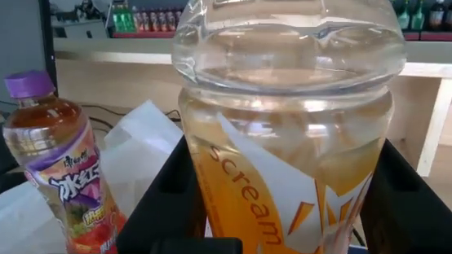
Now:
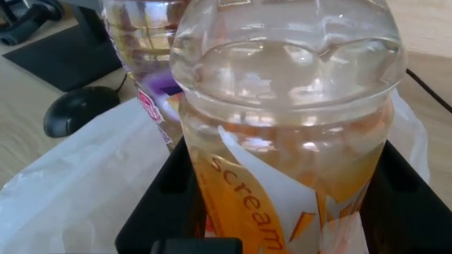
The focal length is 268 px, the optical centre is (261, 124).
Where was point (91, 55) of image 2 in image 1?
hidden
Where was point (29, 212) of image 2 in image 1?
out of view
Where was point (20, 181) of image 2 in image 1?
out of view
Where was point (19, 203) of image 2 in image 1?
out of view
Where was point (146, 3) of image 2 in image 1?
[23, 131]
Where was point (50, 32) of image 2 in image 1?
out of view
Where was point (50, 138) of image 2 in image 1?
out of view
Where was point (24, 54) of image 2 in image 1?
out of view
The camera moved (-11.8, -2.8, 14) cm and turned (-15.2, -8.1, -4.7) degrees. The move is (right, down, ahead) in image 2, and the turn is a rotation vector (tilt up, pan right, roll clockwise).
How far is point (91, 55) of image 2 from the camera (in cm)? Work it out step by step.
Same point in image 1: hidden, so can't triangulate
Depth: about 42.4 cm
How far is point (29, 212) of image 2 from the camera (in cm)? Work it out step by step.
Same point in image 1: out of view, so can't triangulate
Depth: about 14.2 cm
